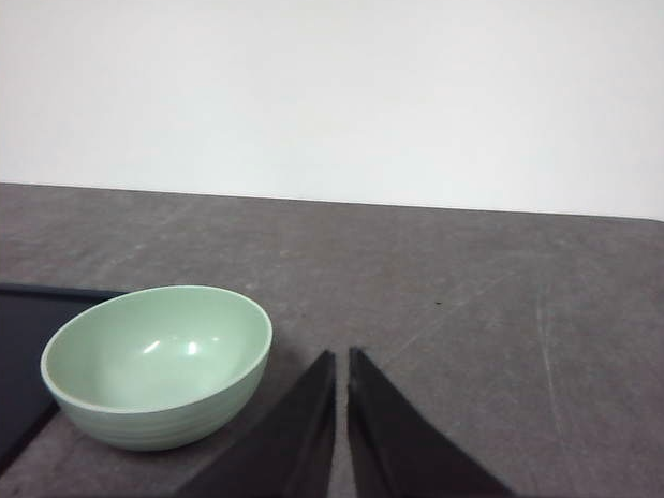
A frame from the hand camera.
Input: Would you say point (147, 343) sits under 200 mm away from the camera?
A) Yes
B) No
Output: B)
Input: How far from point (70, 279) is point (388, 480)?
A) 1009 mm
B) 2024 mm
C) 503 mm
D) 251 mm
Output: C)
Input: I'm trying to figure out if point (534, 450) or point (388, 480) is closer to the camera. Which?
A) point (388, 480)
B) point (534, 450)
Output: A)
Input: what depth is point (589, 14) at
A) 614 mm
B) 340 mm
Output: A)
